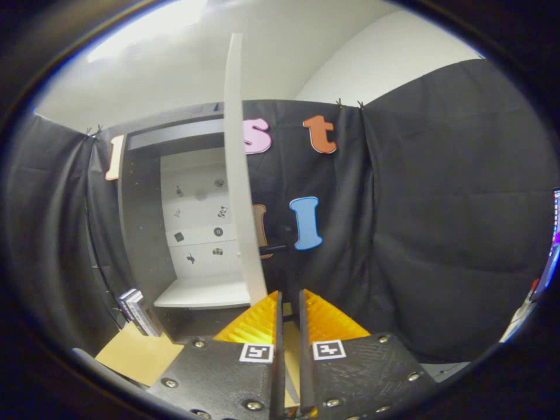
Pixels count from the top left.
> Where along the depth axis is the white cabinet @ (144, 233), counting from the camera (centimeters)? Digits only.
51.7
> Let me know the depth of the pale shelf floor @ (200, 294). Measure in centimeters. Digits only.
51.2
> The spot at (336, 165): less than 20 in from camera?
No
